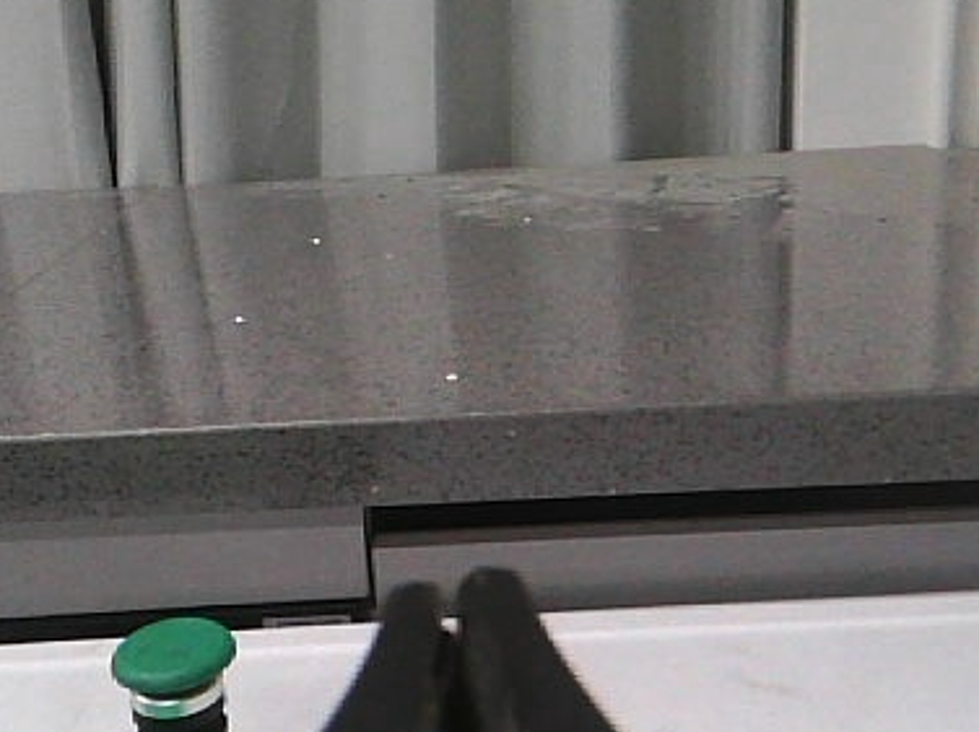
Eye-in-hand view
[request] How wide should I open the fingers to get around the green button (centimetres)? Leave out the unit.
[reply] 4
